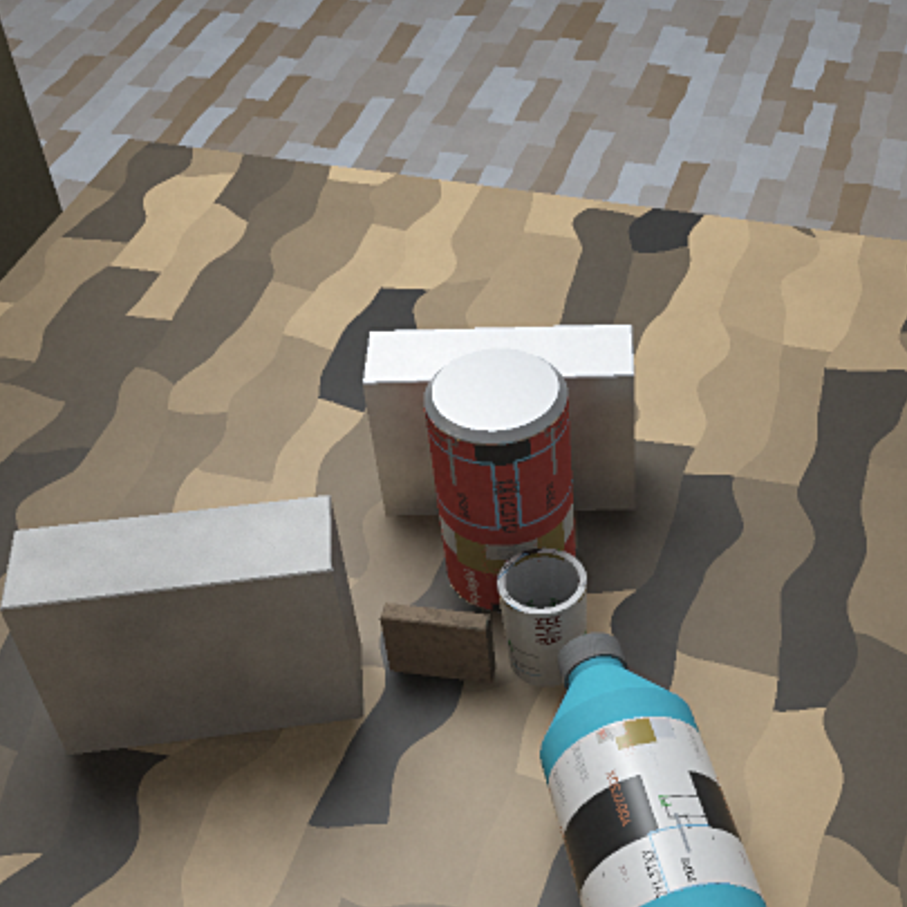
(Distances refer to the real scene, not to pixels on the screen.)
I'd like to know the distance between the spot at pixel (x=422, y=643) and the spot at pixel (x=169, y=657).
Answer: roughly 116 millimeters
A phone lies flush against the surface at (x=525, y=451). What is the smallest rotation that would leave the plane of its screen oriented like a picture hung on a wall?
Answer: roughly 1°
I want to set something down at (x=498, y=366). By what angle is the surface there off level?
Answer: roughly 0°
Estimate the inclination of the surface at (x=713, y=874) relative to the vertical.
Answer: roughly 68°
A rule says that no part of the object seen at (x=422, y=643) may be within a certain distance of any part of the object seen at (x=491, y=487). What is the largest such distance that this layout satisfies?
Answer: roughly 32 millimeters
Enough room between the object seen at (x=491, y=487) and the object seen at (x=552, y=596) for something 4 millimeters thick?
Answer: yes
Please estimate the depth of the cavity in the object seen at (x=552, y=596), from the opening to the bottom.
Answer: roughly 50 millimeters
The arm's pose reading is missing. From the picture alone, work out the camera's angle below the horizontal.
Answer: roughly 42°
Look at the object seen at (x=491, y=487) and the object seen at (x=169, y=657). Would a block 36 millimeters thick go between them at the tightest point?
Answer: yes
